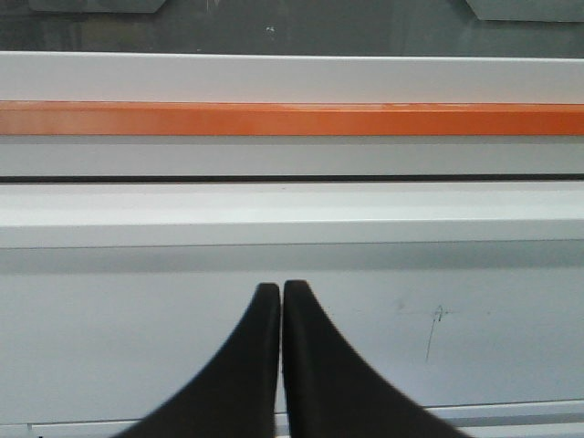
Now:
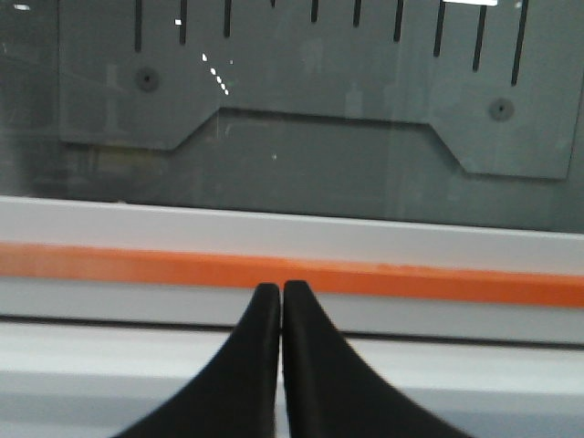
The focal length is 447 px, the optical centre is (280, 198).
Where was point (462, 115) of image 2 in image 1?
out of view
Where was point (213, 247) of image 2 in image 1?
[201, 95]
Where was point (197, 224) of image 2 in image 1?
[180, 69]
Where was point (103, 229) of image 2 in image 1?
[76, 80]
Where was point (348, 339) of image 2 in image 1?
[350, 185]
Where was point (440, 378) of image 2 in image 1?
[446, 215]
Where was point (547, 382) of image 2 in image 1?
[557, 214]
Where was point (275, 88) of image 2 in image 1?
out of view
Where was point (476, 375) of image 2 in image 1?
[484, 210]
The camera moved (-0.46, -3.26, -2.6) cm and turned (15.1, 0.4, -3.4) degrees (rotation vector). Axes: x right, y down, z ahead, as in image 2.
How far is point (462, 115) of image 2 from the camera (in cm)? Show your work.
In image 1: out of view, so can't triangulate
Depth by eye ≈ 108.4 cm
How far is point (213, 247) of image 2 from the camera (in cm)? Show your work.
In image 1: (201, 95)
Lens distortion: small
Corrected for the turn = (201, 95) rotated by (-15.1, -0.4, 3.4) degrees = (203, 210)
Disparity in y = 210 − 247 = -37 px
Pixels from centre = 210 − 198 = 12 px
Depth = (focal length × move down − pixels from centre × move ahead) ÷ disparity = (447 × (-3.26) − 12 × (-2.6)) ÷ (-37) = (-1457.22 − (-31.2)) ÷ (-37) = -1426.02 ÷ (-37) = 38.5 cm
